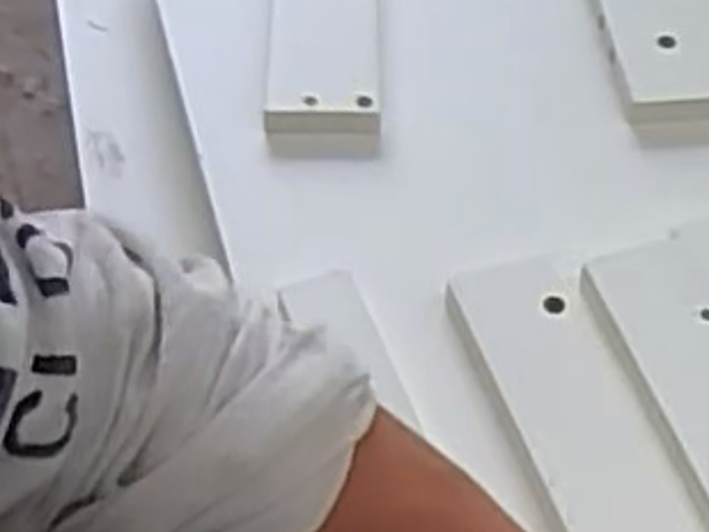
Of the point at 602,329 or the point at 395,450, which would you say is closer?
the point at 395,450

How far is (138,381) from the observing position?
0.40m

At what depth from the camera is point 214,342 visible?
1.364ft

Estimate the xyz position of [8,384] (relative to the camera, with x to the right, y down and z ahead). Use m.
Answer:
(-0.094, 0.032, 0.368)

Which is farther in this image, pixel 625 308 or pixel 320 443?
pixel 625 308

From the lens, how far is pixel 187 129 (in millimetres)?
840

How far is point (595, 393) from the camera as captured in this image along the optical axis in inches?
27.18

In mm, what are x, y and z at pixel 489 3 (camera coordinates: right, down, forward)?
(88, -171, 870)

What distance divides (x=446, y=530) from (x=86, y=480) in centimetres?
11.8

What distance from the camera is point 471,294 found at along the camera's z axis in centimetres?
71.5

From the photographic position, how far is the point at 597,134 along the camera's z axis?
32.30 inches

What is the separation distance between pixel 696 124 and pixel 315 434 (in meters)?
0.47

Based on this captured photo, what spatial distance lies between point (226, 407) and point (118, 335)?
1.59 inches

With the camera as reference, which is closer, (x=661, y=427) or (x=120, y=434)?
(x=120, y=434)

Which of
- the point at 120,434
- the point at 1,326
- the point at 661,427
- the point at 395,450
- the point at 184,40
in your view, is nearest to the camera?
the point at 1,326

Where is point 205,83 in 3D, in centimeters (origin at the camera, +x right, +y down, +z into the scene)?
(-9.5, -11.6, 85.5)

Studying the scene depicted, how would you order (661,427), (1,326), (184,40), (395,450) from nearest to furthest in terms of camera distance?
(1,326)
(395,450)
(661,427)
(184,40)

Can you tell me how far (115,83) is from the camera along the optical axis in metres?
0.91

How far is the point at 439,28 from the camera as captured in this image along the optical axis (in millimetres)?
873

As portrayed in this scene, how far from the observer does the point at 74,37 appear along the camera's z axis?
0.94 m

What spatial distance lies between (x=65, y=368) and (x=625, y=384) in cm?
38.3

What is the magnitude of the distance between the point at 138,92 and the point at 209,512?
0.53 meters

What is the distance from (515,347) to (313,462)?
0.30 metres
